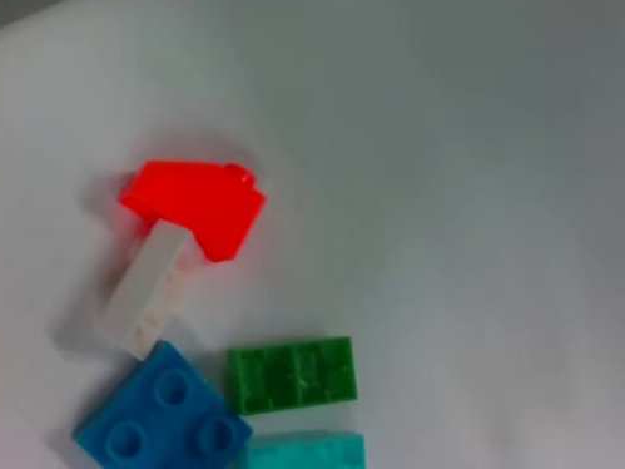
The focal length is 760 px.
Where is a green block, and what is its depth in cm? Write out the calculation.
Location: (306, 374)
Edges: (229, 383), (354, 367)
Size in pixels = √((354 − 229)² + (383 − 367)²) = 126 px
True size ≈ 3.3 cm
Distance = focal length × true size ÷ size in pixels = 760 × 3.3 ÷ 126 = 19.9 cm
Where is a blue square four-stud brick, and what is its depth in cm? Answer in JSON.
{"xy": [164, 421], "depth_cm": 18.0}
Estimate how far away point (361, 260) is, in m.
0.213
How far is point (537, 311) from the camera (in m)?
0.227
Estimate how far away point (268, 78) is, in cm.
21.3
